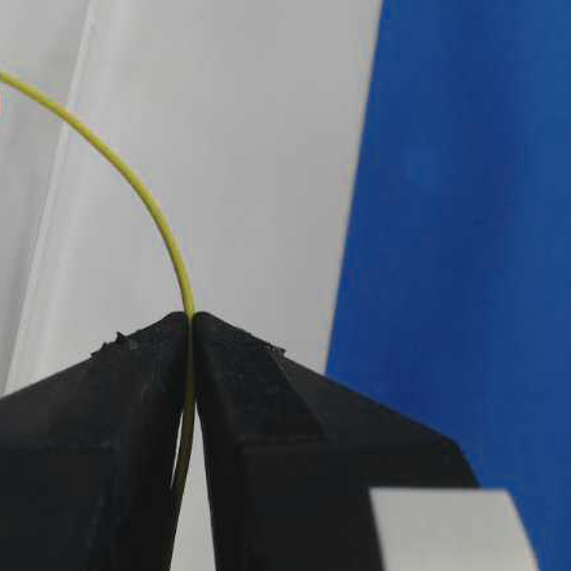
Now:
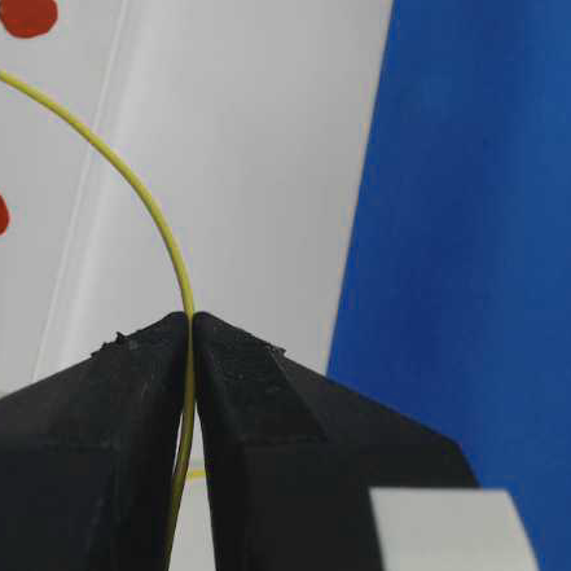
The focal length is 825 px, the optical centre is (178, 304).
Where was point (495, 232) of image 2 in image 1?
[489, 323]
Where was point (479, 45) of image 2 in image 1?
[470, 117]
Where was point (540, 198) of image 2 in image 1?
[539, 285]
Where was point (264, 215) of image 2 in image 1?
[235, 315]
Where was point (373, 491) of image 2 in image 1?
on the gripper
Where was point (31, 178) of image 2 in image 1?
out of view
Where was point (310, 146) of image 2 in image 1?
[284, 236]
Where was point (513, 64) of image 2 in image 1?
[508, 136]
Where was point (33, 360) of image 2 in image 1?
out of view
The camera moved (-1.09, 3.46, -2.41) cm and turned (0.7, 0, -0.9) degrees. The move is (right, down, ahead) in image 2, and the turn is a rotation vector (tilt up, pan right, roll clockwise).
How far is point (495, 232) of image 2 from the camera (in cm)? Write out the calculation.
Match in image 1: (489, 323)
Lens distortion: small
With the camera's turn undone = (489, 323) rotated by (-0.7, 0, 0.9) degrees = (489, 338)
Parallax in y = 338 − 232 = 106 px
Pixels from centre = 338 − 304 = 34 px
Depth = (focal length × move down − pixels from centre × move ahead) ÷ parallax = (825 × 3.46 − 34 × (-2.41)) ÷ 106 = (2854.5 − (-81.94)) ÷ 106 = 2936.44 ÷ 106 = 27.7 cm
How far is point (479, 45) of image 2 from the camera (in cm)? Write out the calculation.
Match in image 1: (470, 117)
Lens distortion: small
With the camera's turn undone = (470, 117) rotated by (-0.7, 0, 0.9) degrees = (472, 132)
Parallax in y = 132 − 45 = 87 px
Pixels from centre = 132 − 304 = -172 px
Depth = (focal length × move down − pixels from centre × move ahead) ÷ parallax = (825 × 3.46 − (-172) × (-2.41)) ÷ 87 = (2854.5 − 414.52) ÷ 87 = 2439.98 ÷ 87 = 28.0 cm
